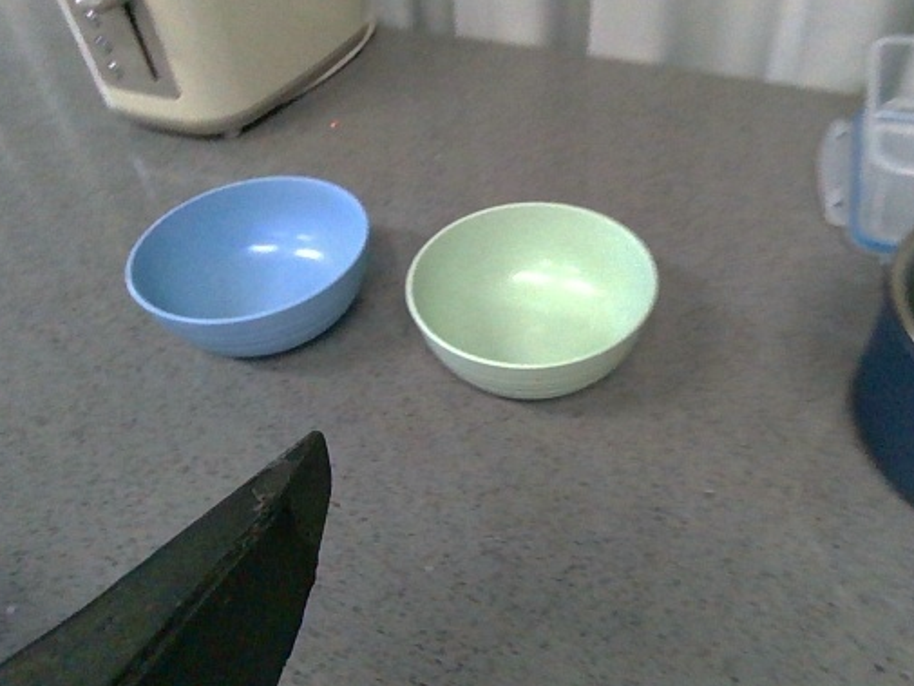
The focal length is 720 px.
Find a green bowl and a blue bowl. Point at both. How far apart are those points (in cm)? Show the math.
Green bowl: pixel (527, 295), depth ~ 44.9 cm
Blue bowl: pixel (250, 268), depth ~ 46.7 cm
Difference in the image plane ~ 18.1 cm
Depth difference = 46.7 - 44.9 = 1.8 cm
Straight-line distance = sqrt(difference in the image plane**2 + depth difference**2) = sqrt(18.1**2 + 1.8**2) = 18.2 cm
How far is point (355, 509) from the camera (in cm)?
35.0
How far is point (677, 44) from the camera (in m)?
0.721
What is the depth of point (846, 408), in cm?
39.2
